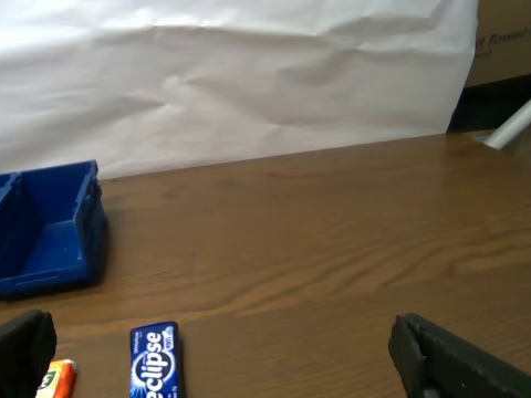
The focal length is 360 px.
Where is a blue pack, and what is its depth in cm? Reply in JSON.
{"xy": [155, 370], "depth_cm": 26.0}
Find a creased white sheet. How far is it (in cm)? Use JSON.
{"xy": [143, 84], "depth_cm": 53.6}
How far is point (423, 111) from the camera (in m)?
0.65
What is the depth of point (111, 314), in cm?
34.0
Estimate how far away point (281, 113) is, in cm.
60.1
